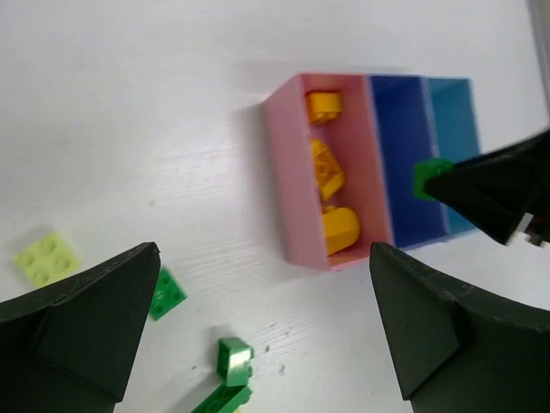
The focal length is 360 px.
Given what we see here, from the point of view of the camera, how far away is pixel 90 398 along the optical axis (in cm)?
9.7

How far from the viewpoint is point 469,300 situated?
8.2 centimetres

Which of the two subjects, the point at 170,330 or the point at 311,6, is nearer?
the point at 170,330

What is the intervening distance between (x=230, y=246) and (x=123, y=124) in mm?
139

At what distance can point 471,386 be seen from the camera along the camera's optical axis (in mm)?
72

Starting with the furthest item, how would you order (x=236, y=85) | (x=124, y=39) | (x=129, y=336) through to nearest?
(x=236, y=85) → (x=124, y=39) → (x=129, y=336)

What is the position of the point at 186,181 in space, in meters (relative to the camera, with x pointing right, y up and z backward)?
(-0.079, 0.023, -0.317)

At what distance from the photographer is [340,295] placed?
14.94 inches

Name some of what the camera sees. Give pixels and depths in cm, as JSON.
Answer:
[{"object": "pink container", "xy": [296, 169], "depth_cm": 31.3}]

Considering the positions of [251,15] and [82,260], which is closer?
[82,260]

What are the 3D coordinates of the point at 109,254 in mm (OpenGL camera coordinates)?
(-134, -39, -285)

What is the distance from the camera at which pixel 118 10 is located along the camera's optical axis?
0.990ft

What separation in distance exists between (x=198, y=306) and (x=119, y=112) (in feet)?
0.588

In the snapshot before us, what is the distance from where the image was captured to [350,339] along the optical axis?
1.252 feet

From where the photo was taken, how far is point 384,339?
1.316ft

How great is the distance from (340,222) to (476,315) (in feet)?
0.894

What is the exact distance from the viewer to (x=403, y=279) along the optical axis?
0.110m

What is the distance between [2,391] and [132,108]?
0.271m
